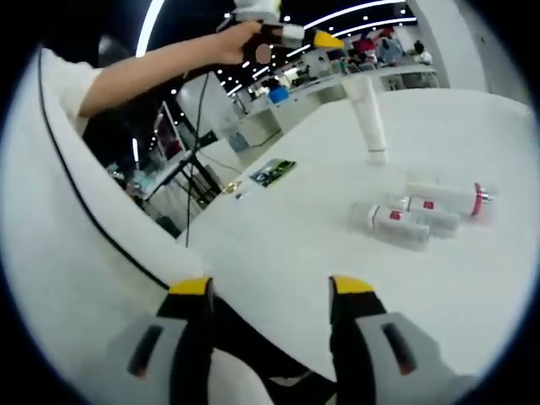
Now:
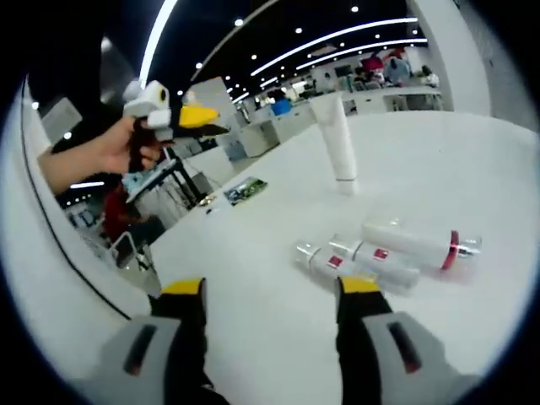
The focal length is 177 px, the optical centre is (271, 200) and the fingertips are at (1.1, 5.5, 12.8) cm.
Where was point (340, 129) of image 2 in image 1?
[371, 105]
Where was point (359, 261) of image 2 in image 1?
[414, 213]
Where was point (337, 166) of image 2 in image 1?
[368, 138]
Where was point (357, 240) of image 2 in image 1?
[404, 197]
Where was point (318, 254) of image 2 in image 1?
[379, 211]
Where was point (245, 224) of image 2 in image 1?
[285, 200]
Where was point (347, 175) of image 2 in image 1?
[378, 145]
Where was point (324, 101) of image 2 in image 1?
[356, 80]
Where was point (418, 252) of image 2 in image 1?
[454, 202]
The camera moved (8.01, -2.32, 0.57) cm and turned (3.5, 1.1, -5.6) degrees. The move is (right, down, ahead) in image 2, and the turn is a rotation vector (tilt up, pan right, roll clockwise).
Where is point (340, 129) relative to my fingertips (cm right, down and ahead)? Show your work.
In image 1: (371, 105)
Lens distortion: too large to triangulate
Estimated depth ≈ 25.4 cm
Right of the camera ≈ 11.1 cm
Down from the camera ≈ -11.5 cm
Offset = (right, down, depth) - fingertips = (11.1, -11.5, 25.4) - (1.1, 5.5, 12.8) = (10.0, -17.0, 12.6) cm
Would the fingertips close on that exact spot? no
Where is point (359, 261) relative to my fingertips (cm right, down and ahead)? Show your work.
In image 1: (414, 213)
Lens distortion: too large to triangulate
Estimated depth ≈ 16.7 cm
Right of the camera ≈ 9.6 cm
Down from the camera ≈ 6.7 cm
Offset = (right, down, depth) - fingertips = (9.6, 6.7, 16.7) - (1.1, 5.5, 12.8) = (8.5, 1.2, 3.9) cm
Would the fingertips close on that exact spot? no
